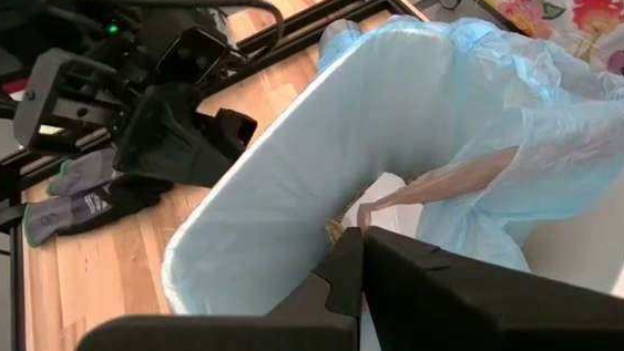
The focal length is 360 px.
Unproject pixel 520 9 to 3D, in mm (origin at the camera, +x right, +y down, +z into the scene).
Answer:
(815, -650, 1364)

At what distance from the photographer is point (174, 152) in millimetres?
230

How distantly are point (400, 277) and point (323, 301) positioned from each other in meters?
0.02

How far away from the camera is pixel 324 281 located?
0.07 meters

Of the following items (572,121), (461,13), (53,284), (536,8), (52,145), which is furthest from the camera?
(461,13)

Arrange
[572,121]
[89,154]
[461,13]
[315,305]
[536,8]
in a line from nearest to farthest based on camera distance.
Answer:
1. [315,305]
2. [572,121]
3. [89,154]
4. [536,8]
5. [461,13]

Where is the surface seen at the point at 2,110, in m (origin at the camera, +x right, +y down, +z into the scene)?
(-0.433, -0.092, 0.516)

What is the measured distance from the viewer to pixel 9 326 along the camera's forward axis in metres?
0.51

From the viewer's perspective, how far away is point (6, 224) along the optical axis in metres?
0.59

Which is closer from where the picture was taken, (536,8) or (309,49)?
(309,49)

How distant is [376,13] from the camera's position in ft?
2.15

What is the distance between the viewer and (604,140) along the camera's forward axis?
0.14 metres

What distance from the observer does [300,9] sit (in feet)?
2.31

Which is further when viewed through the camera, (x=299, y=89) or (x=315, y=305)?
(x=299, y=89)

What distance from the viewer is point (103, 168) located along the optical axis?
0.57 meters

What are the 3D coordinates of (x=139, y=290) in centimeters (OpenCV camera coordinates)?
(-23.6, 15.7, 49.4)

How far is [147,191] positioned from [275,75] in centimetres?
28.6

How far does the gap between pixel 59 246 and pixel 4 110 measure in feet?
0.69

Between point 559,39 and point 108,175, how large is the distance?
1.50m

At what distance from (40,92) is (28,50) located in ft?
0.26

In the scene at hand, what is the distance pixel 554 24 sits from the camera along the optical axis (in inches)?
49.51

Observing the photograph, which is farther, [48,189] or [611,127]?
[48,189]

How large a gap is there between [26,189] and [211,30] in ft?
1.84
